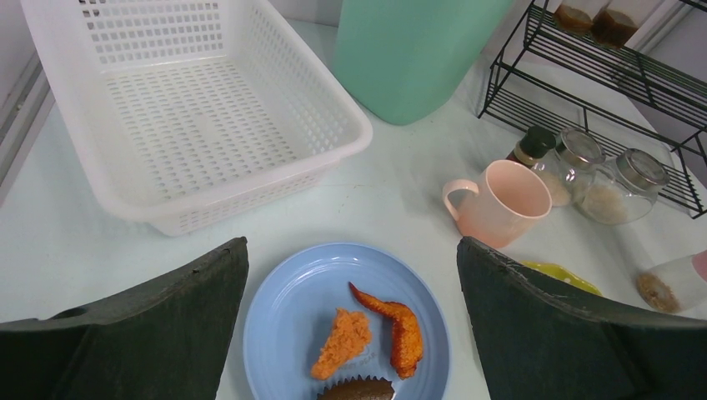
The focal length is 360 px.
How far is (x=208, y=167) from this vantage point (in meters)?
0.429

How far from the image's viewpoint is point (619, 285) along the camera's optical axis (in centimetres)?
49.4

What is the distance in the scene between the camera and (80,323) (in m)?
0.063

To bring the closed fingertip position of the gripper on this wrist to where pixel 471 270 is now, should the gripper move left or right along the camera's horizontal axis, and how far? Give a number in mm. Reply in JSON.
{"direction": "right", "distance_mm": 44}

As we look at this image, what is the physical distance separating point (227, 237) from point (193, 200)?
0.100 metres

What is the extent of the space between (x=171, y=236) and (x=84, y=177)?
0.119 metres

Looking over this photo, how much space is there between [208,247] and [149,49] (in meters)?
0.307

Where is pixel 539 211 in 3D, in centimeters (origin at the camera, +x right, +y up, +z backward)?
(21.9, -1.3, -42.8)

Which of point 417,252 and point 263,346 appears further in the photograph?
point 417,252

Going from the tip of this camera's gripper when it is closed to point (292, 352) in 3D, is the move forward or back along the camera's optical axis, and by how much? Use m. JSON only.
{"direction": "forward", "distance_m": 0.183}

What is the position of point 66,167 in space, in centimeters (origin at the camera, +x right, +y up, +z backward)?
(-31.5, 3.6, -38.6)

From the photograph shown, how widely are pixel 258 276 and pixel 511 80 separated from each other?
664 millimetres

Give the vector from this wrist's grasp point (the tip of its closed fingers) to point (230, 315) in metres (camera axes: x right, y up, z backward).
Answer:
(-0.043, -0.022, 0.021)

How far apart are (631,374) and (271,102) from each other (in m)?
0.509

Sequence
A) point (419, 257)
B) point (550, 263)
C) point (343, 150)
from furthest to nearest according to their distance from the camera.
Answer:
point (550, 263), point (419, 257), point (343, 150)

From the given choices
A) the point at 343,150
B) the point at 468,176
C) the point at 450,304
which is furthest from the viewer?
the point at 468,176

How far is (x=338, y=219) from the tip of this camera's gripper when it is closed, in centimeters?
29.0

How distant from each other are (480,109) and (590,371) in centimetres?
65.6

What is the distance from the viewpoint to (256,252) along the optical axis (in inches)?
15.22

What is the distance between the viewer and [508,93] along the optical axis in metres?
0.716

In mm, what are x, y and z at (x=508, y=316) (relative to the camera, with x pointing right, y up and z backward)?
(43, -33, -100)

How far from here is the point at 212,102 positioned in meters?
0.495

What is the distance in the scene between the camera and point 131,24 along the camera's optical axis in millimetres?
458

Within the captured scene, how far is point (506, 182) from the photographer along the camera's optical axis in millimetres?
460

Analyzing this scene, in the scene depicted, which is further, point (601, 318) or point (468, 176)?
point (468, 176)

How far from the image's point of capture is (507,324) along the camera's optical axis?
0.333ft

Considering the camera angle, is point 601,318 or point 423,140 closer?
point 601,318
